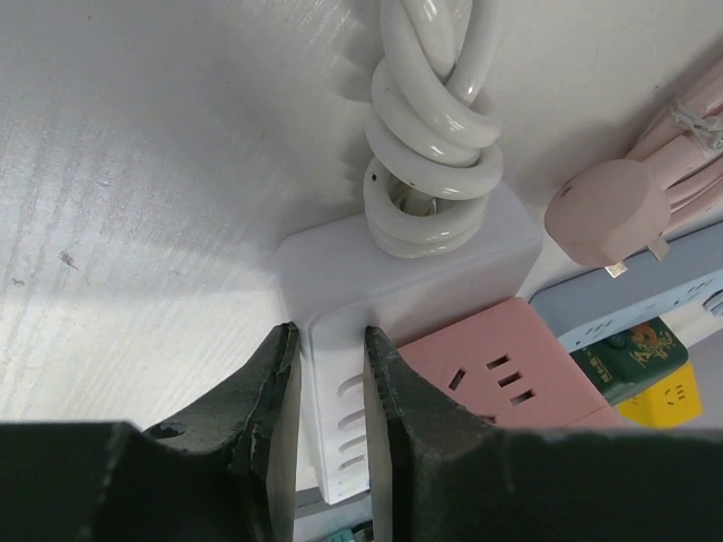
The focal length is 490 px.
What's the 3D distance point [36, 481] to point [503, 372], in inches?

About 5.6 in.

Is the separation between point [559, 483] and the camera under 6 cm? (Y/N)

Y

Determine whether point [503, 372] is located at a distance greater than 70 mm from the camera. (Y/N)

Y

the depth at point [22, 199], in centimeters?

Maybe 10.1 cm.

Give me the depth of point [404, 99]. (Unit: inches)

I'd estimate 4.2 in.

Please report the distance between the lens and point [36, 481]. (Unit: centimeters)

Close to 3.1 cm.

